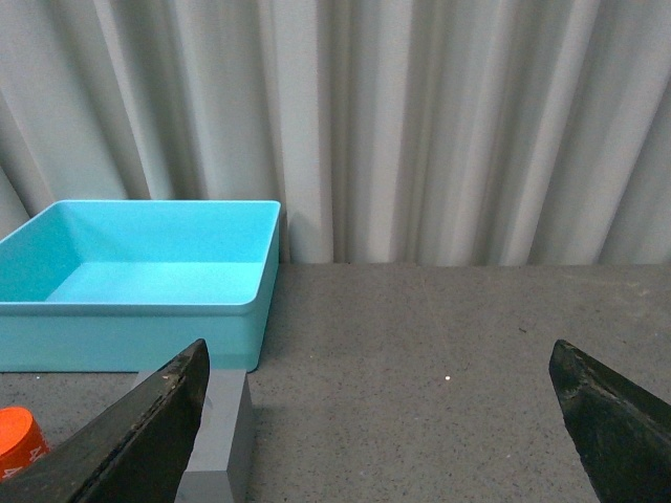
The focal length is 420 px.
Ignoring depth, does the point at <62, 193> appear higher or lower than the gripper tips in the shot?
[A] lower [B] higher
B
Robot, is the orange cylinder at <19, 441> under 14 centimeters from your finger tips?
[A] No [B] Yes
A
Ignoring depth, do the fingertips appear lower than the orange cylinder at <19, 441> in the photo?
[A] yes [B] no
B
